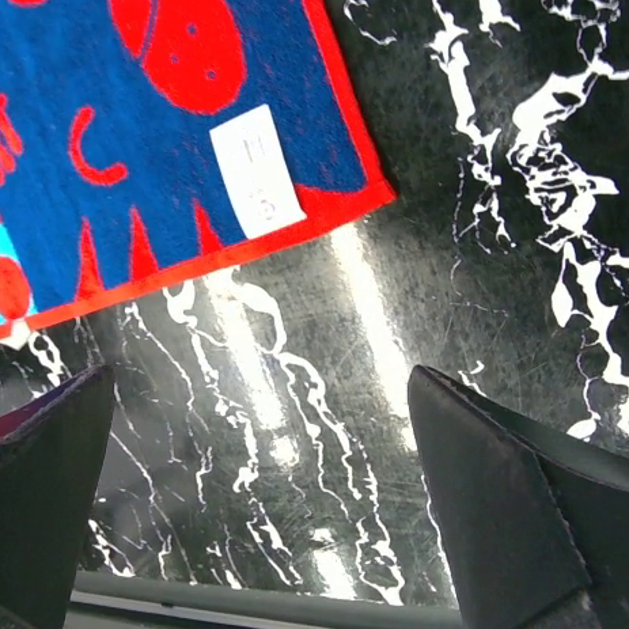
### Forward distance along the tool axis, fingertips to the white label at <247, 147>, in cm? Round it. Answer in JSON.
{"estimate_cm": 12}

